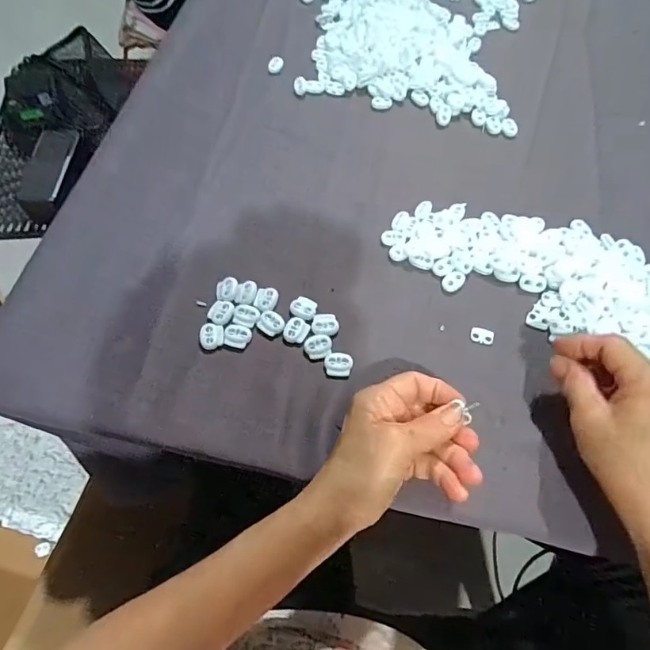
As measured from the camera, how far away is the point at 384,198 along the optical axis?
466 millimetres

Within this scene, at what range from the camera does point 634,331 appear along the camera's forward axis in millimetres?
392

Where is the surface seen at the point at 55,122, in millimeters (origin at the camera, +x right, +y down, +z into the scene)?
(-431, -324, 769)

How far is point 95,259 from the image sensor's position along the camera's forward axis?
419 mm

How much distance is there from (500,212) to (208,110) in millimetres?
321

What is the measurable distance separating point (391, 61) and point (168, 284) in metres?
0.358

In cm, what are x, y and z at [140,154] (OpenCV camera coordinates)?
(-18.7, -17.2, 48.7)

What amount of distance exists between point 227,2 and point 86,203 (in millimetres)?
358

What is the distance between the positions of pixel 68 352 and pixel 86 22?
2.117m

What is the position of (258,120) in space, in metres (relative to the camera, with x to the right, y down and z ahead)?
(-0.071, -0.218, 0.513)

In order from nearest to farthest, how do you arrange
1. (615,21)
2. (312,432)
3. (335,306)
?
(312,432) < (335,306) < (615,21)

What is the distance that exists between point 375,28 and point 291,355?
1.351 ft

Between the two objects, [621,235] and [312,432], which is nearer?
[312,432]

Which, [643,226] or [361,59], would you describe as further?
[361,59]

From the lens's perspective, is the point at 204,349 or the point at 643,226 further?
the point at 643,226

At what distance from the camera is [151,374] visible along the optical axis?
0.378 metres

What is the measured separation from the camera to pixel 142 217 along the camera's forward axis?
0.450 m

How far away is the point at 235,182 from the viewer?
0.476 meters

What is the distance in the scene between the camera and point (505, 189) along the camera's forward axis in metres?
0.475

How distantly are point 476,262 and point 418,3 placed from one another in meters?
0.385

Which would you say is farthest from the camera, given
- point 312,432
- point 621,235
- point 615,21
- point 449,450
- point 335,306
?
point 615,21

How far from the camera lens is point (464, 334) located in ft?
1.303

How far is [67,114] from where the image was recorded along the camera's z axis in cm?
77.9
